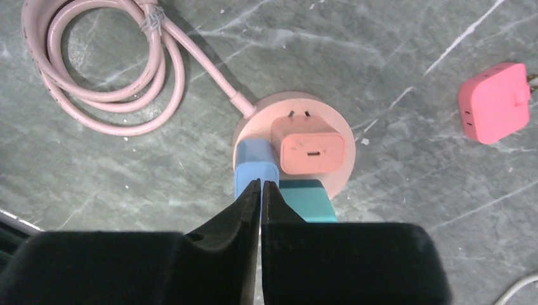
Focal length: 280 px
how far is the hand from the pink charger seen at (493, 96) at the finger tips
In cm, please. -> 23.1
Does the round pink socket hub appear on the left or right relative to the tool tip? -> right
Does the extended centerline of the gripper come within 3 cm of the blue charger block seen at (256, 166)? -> yes
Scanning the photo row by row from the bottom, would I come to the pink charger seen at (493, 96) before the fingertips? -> no
